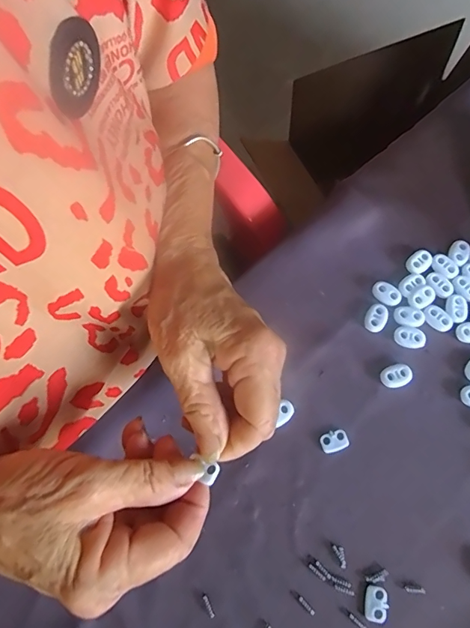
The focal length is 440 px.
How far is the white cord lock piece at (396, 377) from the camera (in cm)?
31.1
